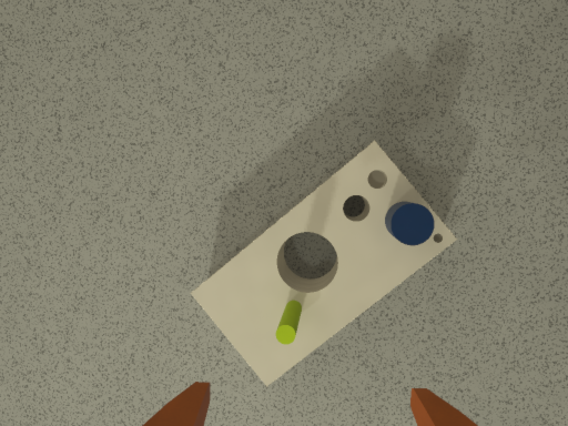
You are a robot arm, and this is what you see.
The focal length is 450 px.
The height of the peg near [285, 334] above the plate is 6.9 centimeters.
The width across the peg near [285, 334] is 1.4 centimeters.
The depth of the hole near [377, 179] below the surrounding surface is 1.6 centimeters.
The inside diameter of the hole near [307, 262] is 5.3 centimeters.
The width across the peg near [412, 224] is 3.2 centimeters.
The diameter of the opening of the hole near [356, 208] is 2.2 centimeters.
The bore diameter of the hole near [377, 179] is 1.6 centimeters.
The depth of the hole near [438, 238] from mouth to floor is 1.2 centimeters.
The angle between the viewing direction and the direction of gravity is 7 deg.
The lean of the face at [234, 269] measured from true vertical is 90 deg.
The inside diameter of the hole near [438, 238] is 0.8 centimeters.
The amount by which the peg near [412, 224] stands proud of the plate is 3.8 centimeters.
